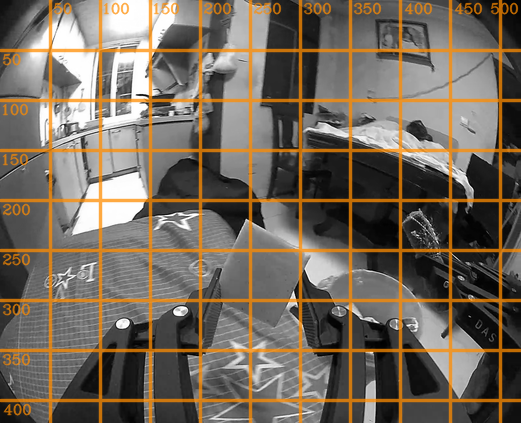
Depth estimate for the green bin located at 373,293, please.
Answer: Approximately 0.42 meters.
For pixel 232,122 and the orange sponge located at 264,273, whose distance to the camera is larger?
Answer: Pixel 232,122 lies farther out.
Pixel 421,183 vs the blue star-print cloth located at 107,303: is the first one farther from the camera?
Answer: Yep
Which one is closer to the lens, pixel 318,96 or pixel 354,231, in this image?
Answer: Pixel 354,231, by the look of it.
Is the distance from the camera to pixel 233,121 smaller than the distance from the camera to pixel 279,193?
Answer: Yep
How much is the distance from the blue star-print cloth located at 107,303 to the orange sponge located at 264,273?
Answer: That's roughly 0.32 meters.
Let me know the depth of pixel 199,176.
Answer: It's roughly 1.35 meters from the lens.
